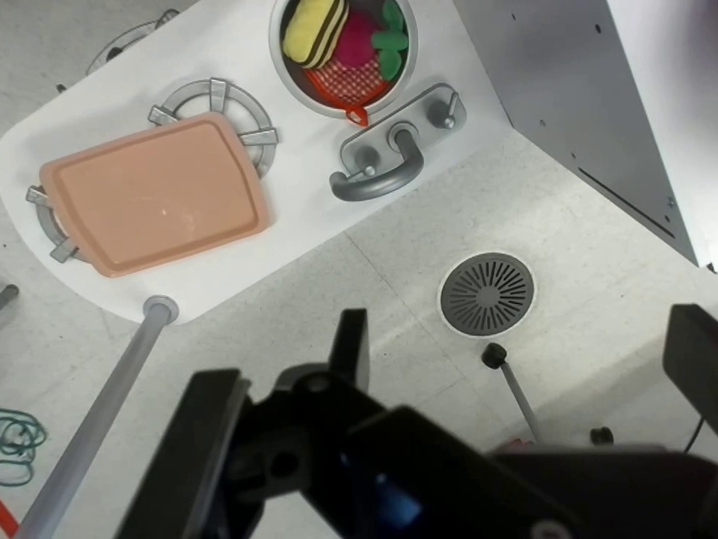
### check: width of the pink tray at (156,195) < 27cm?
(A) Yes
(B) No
(A)

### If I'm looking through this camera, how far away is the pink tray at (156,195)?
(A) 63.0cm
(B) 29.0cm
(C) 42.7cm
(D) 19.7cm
(A)

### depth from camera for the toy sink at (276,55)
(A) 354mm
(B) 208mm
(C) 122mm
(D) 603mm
(D)

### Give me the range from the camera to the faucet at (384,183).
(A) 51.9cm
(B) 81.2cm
(A)

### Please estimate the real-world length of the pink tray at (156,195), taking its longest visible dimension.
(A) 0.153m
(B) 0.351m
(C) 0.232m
(C)

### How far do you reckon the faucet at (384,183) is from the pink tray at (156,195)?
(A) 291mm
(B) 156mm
(A)

